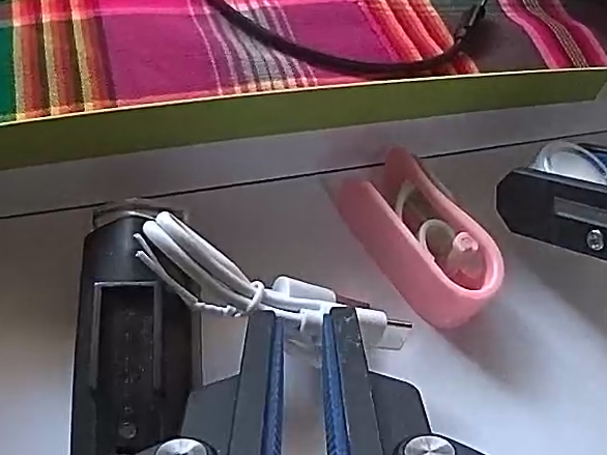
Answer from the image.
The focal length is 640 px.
What gripper opening do I need for the pink case @ (364, 202) in centimetres?
Answer:
2.6
Along the viewing direction, how far away is the pink case @ (364, 202) in centimetres?
Answer:
16.2
